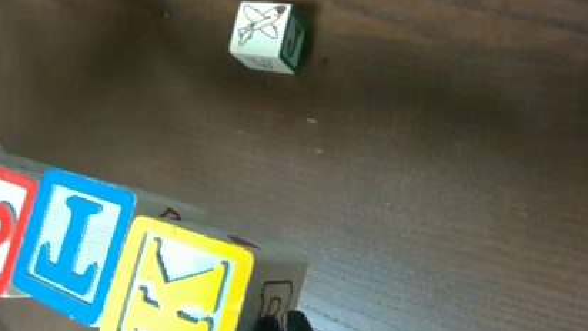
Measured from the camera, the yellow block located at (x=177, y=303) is 8.5 cm away.
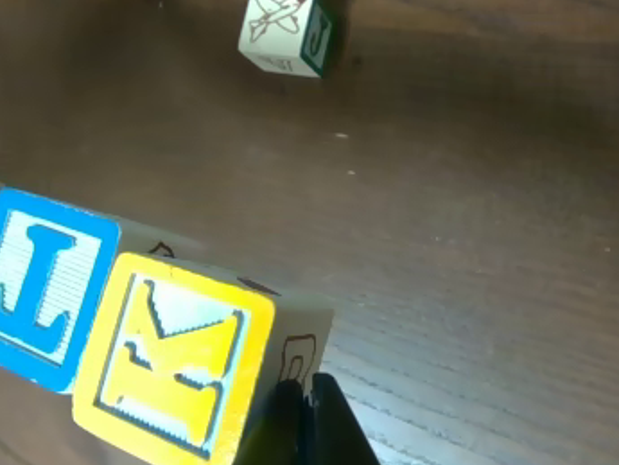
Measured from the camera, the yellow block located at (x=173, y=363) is 8.5 cm away.
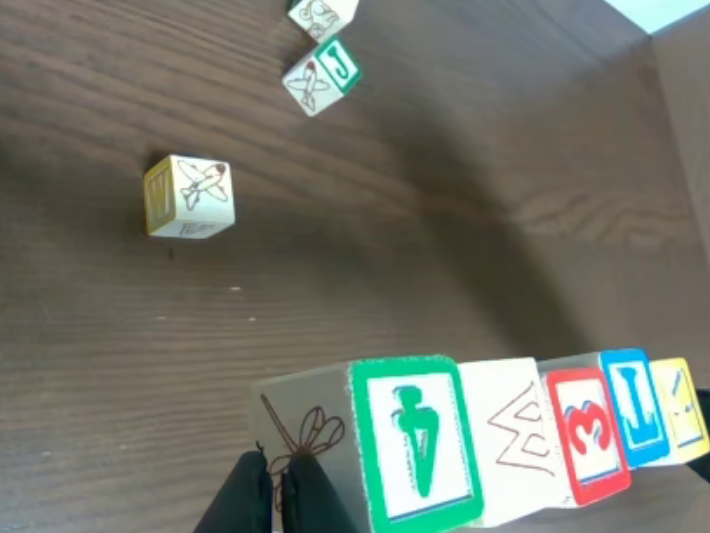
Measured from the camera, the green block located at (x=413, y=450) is 10.1 cm away.
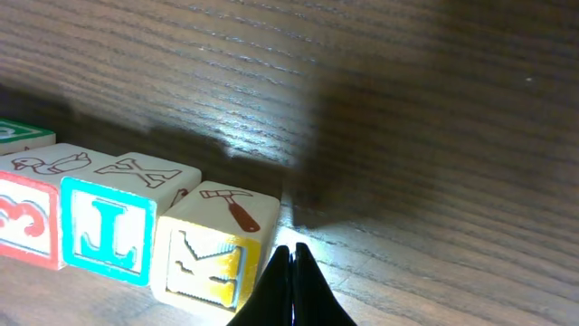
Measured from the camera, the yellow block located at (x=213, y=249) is 7.8 cm away.
